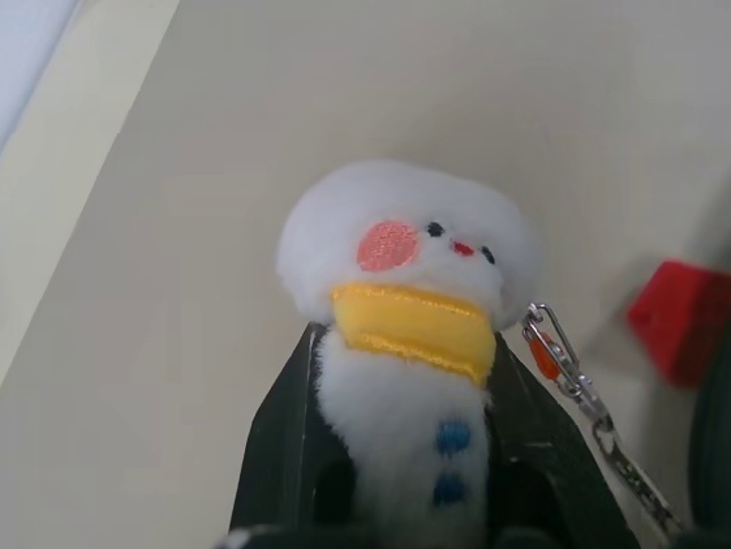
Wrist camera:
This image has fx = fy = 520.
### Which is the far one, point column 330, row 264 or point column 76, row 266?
point column 76, row 266

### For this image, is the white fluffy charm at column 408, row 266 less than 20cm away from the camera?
yes

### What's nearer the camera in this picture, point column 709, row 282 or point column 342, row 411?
point column 342, row 411

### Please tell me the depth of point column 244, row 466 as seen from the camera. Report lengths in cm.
roughly 6.3cm

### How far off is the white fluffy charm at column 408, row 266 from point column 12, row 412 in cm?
roughly 29.9cm

